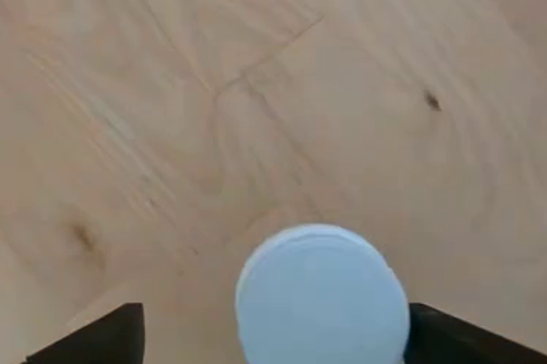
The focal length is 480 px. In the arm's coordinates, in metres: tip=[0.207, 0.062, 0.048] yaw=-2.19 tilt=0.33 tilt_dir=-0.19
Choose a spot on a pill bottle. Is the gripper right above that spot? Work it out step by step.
Pill bottle: pixel (322, 315)
Where the gripper would land: (269, 320)
Gap right in the picture ≈ 0.012 m
Gap up in the picture ≈ 0.005 m
Picture right, in the arm's axes = (cos(yaw), sin(yaw)) = (cos(-2.19), sin(-2.19)) = (-0.580, -0.814)
Picture up, in the arm's axes = (-sin(yaw), cos(yaw)) = (0.814, -0.580)
Move = gap right * picture right + gap up * picture up = 0.012 * (-0.580, -0.814) + 0.005 * (0.814, -0.580) = (-0.003, -0.013) m
Target = tip + move = (0.207, 0.062) + (-0.003, -0.013) = (0.204, 0.049) m
Length of the move = sqrt((-0.003)^2 + (-0.013)^2) = 0.013 m
Lined up (within 0.02 m)? 0.013 < 0.02, so yes
